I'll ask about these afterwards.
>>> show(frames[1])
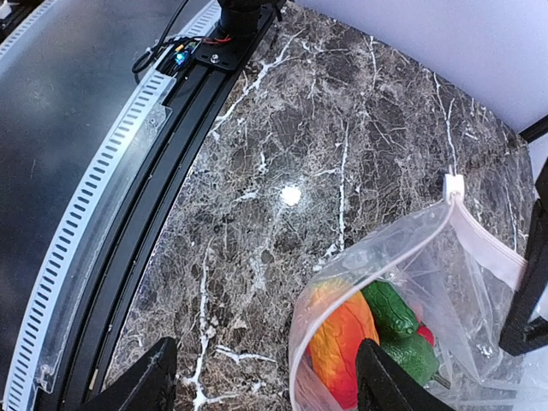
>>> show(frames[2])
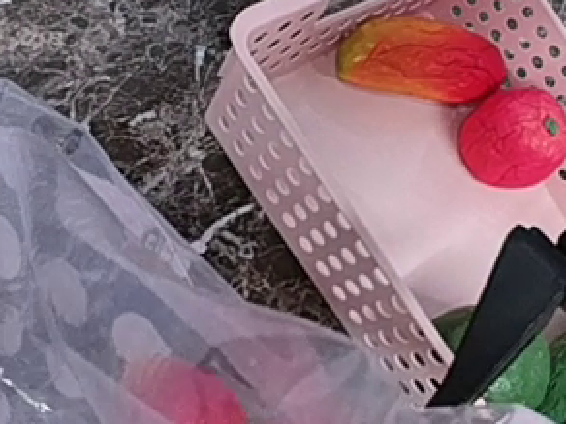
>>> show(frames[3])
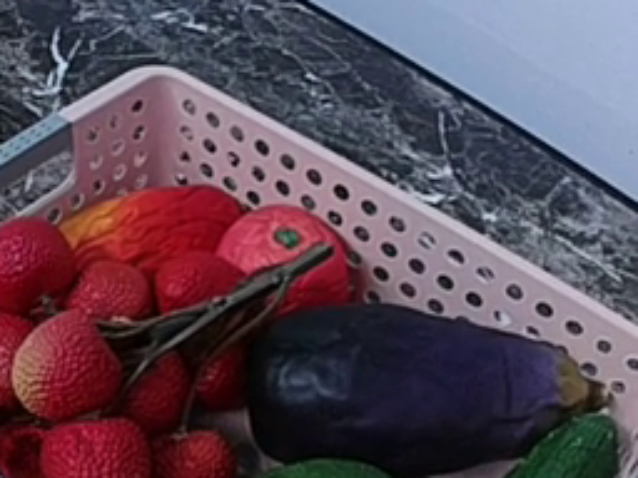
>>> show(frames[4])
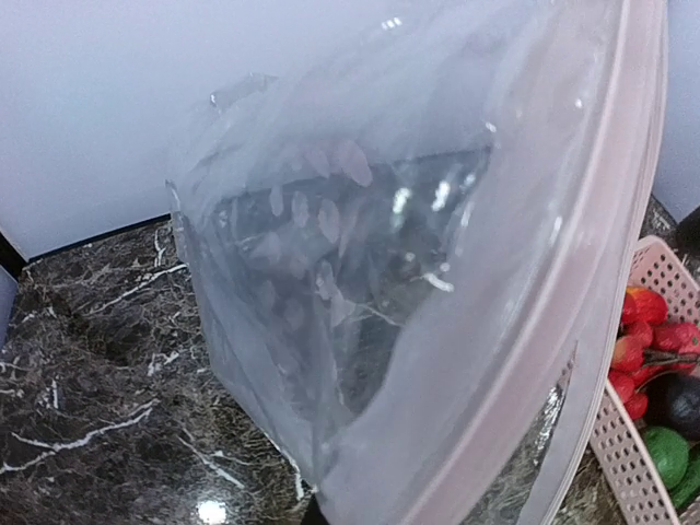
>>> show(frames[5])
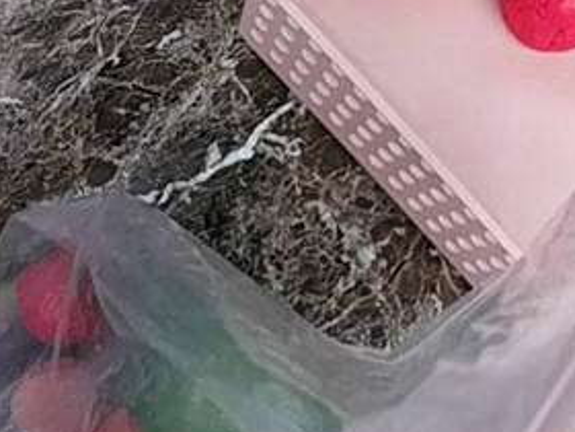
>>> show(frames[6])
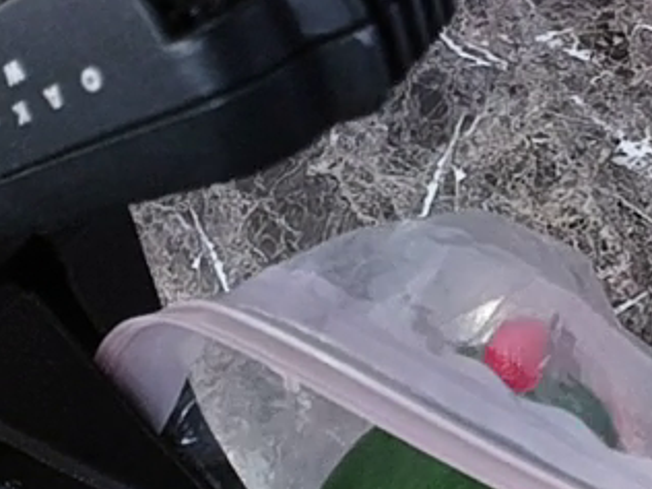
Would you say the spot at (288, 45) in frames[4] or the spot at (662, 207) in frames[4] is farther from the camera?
That's the spot at (662, 207) in frames[4].
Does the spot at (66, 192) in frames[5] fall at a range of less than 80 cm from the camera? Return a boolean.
True
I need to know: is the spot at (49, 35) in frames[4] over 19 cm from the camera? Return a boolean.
True
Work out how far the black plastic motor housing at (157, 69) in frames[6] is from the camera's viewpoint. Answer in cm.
Looks like 4.9 cm.
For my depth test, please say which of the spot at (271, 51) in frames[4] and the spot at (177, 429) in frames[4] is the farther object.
It's the spot at (271, 51) in frames[4].
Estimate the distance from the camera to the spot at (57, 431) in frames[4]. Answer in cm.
It's 32.4 cm away.
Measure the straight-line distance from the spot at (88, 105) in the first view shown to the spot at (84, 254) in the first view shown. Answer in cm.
About 21.3 cm, straight-line.
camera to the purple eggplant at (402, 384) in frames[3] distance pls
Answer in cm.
Somewhere near 31.2 cm.
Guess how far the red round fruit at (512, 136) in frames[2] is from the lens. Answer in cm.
Maybe 37.2 cm.
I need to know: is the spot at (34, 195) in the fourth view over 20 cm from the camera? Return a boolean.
True
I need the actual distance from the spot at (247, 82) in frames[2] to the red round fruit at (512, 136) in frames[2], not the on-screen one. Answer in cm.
Close to 16.9 cm.
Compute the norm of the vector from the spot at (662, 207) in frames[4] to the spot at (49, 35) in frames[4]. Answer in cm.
I'd say 95.1 cm.
